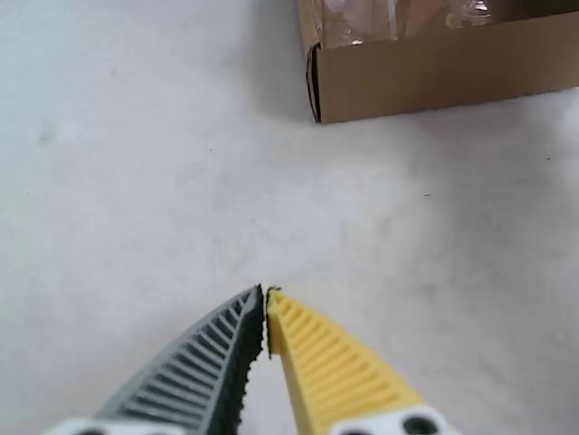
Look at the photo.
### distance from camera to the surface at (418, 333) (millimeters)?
172

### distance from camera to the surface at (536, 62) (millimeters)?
216

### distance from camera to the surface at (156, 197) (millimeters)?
230

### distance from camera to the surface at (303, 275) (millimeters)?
192

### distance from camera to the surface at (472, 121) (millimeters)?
231

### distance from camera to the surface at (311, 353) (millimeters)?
102

